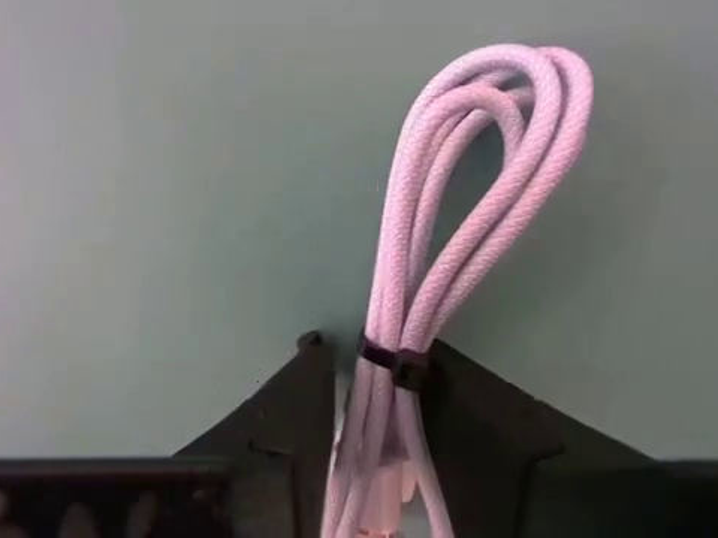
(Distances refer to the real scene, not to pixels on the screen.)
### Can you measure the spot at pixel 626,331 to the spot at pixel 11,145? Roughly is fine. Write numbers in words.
One hundred fifty-one millimetres.

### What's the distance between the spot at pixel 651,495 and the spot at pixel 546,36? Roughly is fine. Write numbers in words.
Ninety-three millimetres.

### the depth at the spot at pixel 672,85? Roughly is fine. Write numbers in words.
One hundred seven millimetres.

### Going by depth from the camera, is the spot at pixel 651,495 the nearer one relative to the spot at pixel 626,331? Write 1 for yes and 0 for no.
1

